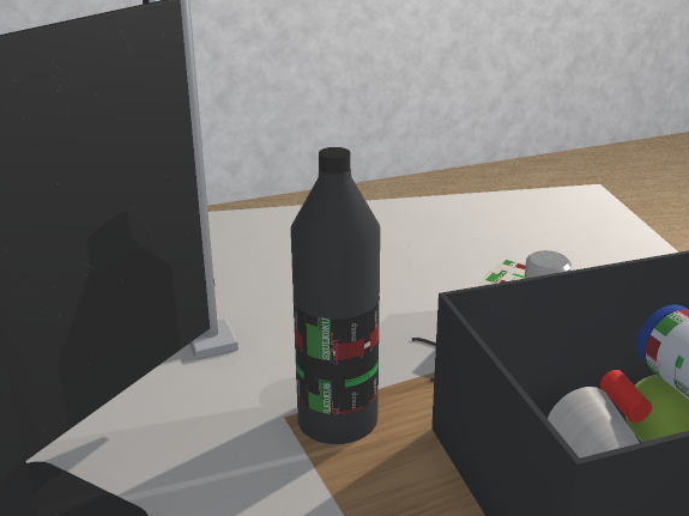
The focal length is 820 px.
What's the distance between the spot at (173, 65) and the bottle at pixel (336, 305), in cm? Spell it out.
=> Twenty-seven centimetres.
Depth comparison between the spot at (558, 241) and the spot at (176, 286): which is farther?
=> The spot at (558, 241).
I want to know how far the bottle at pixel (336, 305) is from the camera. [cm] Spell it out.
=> Seventy-nine centimetres.
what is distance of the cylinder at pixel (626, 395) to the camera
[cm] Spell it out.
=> Eighty centimetres.
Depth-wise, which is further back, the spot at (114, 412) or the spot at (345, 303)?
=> The spot at (114, 412).
